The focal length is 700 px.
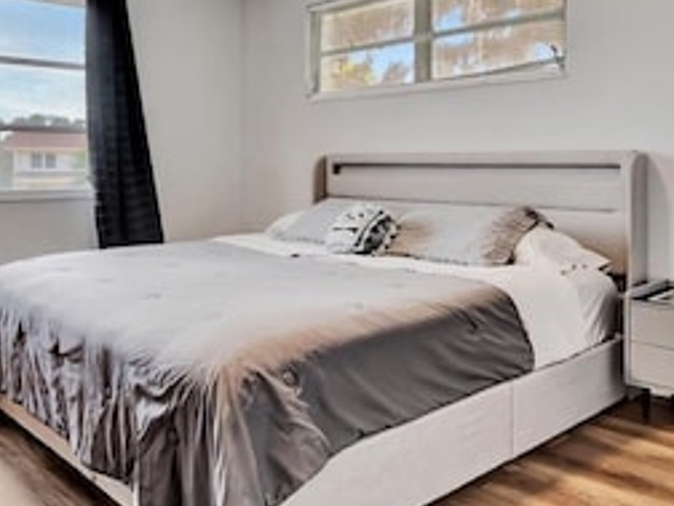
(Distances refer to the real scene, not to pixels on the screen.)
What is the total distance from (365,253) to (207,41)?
101 inches

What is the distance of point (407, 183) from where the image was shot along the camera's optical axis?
13.9 ft

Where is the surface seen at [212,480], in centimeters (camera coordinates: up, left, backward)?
(-54, 30, -179)

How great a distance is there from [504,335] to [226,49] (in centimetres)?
365

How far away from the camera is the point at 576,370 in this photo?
9.77 feet

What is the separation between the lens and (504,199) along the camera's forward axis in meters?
3.78

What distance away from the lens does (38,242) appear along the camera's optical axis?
178 inches

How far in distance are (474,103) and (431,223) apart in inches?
32.2

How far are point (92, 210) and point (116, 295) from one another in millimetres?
2405

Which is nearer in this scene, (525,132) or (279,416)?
(279,416)

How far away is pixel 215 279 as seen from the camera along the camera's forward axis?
110 inches

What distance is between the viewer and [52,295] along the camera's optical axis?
2.65 metres

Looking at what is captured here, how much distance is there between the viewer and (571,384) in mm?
2952

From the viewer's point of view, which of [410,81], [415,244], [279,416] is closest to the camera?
[279,416]

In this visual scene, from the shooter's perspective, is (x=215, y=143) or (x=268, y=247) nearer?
(x=268, y=247)

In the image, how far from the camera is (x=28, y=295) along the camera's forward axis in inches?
109

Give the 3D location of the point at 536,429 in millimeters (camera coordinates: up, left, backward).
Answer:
(-640, -745, -2776)

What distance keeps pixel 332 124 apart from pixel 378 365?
2.88 meters

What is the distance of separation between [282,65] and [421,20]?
1.31 meters

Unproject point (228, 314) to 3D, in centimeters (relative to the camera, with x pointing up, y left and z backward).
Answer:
(-17, 33, -218)

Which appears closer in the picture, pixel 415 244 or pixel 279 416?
pixel 279 416

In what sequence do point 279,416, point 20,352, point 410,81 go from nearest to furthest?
1. point 279,416
2. point 20,352
3. point 410,81

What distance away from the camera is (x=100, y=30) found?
450cm
